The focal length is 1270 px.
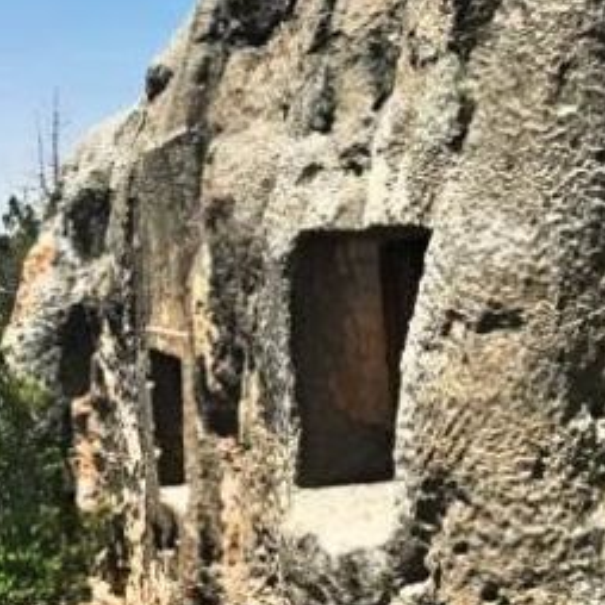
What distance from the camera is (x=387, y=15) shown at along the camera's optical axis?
8105 millimetres

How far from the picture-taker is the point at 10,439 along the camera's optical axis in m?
12.2

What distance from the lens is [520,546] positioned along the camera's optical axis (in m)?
5.87

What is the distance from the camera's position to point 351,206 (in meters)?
7.76

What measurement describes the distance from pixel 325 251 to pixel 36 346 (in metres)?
8.73

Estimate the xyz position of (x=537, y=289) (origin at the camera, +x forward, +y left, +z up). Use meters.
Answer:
(5.74, -1.05, 0.06)

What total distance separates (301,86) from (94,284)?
7.34m

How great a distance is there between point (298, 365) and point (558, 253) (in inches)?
119

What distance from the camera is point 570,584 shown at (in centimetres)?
566

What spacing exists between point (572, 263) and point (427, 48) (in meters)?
2.01

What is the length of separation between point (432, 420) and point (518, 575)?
865 mm

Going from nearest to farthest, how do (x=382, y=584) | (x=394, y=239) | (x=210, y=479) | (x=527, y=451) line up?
(x=527, y=451), (x=382, y=584), (x=394, y=239), (x=210, y=479)

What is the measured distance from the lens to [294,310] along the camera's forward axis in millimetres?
8362

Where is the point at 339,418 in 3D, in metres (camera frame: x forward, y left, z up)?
(8.45, -0.24, -0.75)

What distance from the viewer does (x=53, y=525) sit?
469 inches

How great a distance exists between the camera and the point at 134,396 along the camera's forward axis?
13709mm

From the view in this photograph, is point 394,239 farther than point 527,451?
Yes

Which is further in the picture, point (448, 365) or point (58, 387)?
point (58, 387)

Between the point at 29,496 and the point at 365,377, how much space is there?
15.6 ft

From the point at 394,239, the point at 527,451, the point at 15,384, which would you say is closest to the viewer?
the point at 527,451

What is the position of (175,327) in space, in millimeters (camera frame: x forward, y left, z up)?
(11456, 1141, -216)

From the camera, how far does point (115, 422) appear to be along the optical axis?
1490 centimetres

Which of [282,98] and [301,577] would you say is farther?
[282,98]
